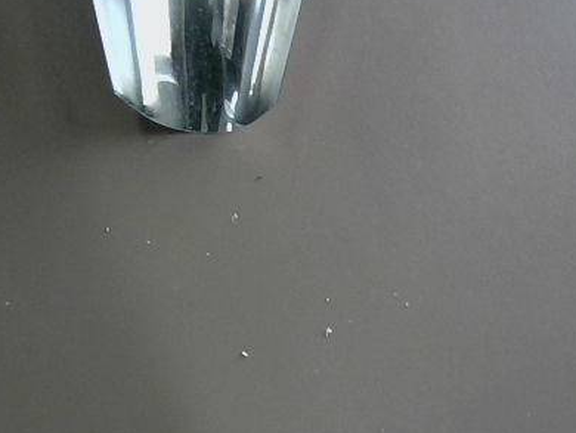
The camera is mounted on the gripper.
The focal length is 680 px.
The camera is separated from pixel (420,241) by 310 mm.
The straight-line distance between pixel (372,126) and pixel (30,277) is 165 mm.
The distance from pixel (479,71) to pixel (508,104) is 20 mm.
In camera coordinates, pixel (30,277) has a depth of 309 mm.
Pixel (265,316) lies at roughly 310 mm from the camera.
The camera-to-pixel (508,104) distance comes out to 308 mm.
